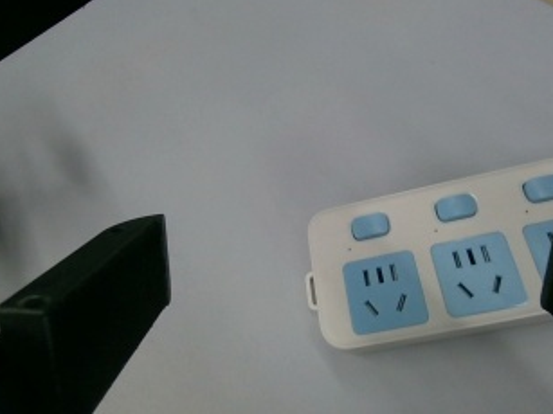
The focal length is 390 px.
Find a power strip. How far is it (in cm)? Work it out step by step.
Position in the image: (431, 254)
Opposite edges: (482, 176), (515, 323)
Apparent span = √((515 − 482)² + (323 − 176)²) = 151 px
Physical span ≈ 7.0 cm
Distance = focal length × physical span / apparent span = 390 × 7.0 / 151 = 18.1 cm
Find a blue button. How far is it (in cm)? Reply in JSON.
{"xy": [546, 188], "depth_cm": 18.2}
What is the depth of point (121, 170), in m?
0.29
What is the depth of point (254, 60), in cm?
30.8
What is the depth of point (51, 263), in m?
0.27
